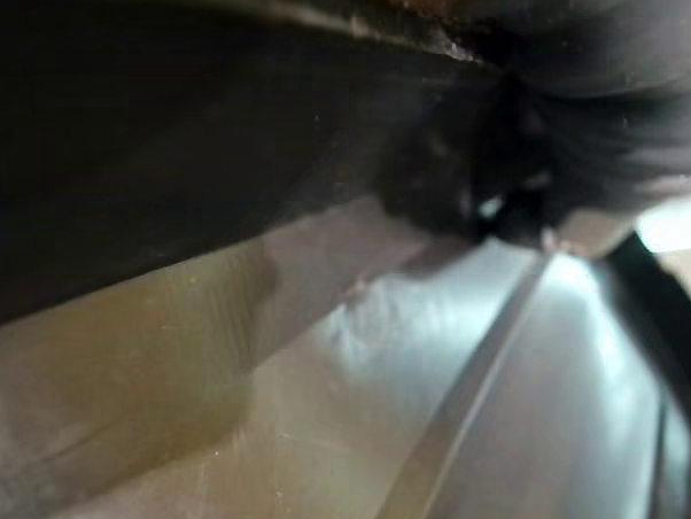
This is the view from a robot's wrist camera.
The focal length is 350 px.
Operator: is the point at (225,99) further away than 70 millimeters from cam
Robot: yep
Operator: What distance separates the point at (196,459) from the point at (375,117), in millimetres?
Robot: 110 millimeters
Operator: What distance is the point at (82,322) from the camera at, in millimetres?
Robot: 99 millimeters
